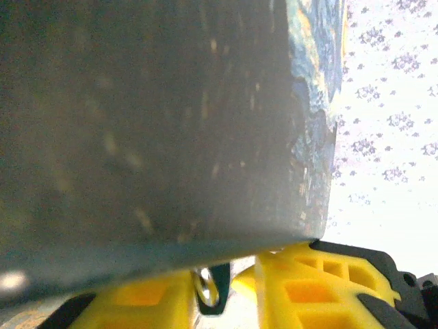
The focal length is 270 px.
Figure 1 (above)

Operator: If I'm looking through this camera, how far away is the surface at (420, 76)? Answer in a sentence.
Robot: I'd estimate 0.53 metres.
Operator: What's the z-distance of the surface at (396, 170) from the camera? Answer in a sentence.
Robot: The surface at (396, 170) sits about 0.56 metres away.
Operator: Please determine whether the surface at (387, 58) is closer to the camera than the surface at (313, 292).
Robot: No.
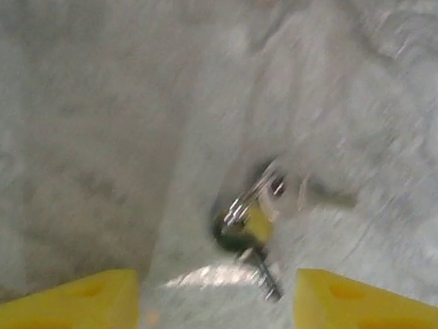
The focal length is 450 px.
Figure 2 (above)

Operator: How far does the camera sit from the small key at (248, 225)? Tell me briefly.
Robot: Close to 0.11 metres.
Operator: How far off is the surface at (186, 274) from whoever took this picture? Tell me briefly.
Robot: Around 0.10 metres.
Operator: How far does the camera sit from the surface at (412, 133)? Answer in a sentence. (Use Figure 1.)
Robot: The camera is 0.55 metres from the surface at (412, 133).
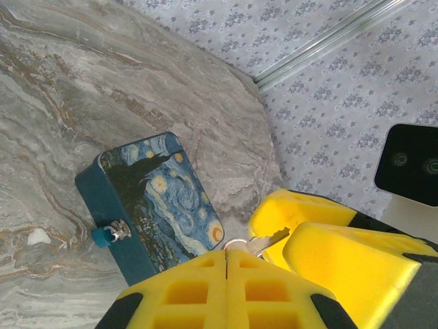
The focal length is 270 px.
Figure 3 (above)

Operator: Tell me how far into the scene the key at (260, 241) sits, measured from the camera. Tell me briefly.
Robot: Depth: 0.12 metres.
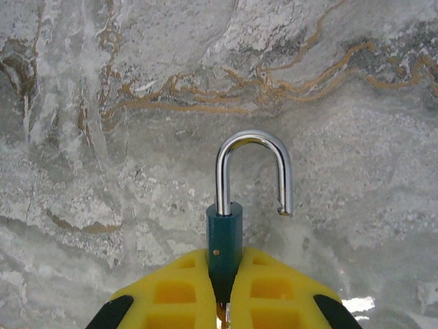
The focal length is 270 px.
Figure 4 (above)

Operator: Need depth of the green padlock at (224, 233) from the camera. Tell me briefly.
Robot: Somewhere near 0.08 metres.
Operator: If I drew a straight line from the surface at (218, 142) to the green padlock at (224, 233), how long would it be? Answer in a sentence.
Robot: It's about 0.04 metres.
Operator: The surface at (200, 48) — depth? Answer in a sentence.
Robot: It's roughly 0.11 metres from the lens.
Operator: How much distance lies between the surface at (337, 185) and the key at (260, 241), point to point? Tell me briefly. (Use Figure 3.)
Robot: About 0.66 metres, straight-line.
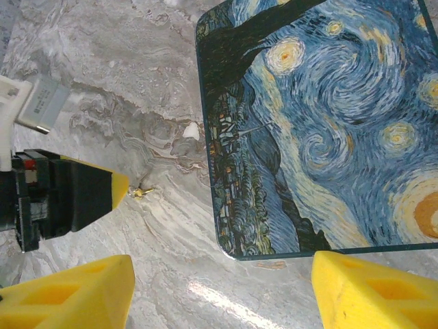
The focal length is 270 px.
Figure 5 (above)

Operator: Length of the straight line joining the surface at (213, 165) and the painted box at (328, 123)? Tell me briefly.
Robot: approx 0.07 metres
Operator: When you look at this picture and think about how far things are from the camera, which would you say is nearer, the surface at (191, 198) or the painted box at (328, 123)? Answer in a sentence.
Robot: I'd say the painted box at (328, 123).
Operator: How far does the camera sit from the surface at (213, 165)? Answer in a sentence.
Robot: The surface at (213, 165) sits about 0.17 metres away.
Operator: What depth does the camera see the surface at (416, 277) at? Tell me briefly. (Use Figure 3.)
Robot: About 0.08 metres from the camera.
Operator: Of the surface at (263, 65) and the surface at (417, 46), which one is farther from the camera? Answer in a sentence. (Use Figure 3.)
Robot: The surface at (263, 65) is the more distant one.
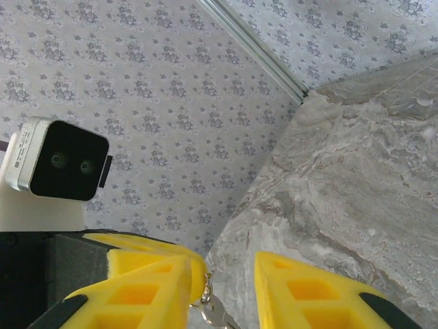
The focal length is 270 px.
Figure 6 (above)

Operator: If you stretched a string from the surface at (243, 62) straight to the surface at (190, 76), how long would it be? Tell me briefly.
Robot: Estimated: 0.17 metres.
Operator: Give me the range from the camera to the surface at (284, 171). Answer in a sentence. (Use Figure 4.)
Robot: The camera is 0.08 metres from the surface at (284, 171).
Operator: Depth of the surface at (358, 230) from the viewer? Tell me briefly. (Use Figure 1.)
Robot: Roughly 0.60 metres from the viewpoint.
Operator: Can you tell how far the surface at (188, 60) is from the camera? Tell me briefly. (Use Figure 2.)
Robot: Around 0.09 metres.
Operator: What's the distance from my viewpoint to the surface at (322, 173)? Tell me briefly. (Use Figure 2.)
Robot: Close to 0.11 metres.
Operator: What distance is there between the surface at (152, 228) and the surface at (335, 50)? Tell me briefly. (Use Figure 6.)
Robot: Roughly 0.62 metres in a straight line.
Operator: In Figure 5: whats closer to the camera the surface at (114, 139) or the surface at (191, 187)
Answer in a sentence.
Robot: The surface at (191, 187) is closest.
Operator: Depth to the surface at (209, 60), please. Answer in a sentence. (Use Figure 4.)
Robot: The surface at (209, 60) sits about 0.11 metres away.
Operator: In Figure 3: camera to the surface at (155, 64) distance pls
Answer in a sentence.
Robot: The surface at (155, 64) sits about 0.52 metres away.
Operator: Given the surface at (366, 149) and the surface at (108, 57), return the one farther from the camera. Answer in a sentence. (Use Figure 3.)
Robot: The surface at (366, 149) is deeper.
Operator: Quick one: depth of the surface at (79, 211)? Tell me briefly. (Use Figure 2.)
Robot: Around 0.09 metres.
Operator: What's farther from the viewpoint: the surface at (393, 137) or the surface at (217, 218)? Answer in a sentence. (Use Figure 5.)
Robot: The more distant is the surface at (217, 218).
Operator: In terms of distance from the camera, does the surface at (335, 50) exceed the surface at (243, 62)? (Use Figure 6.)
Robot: No.
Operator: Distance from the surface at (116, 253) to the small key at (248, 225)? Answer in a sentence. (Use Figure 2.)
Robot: They're about 0.03 metres apart.
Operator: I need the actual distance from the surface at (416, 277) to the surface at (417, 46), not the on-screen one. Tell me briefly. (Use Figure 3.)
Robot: About 0.73 metres apart.
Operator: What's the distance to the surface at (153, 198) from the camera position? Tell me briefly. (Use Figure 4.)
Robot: 0.12 metres, roughly.
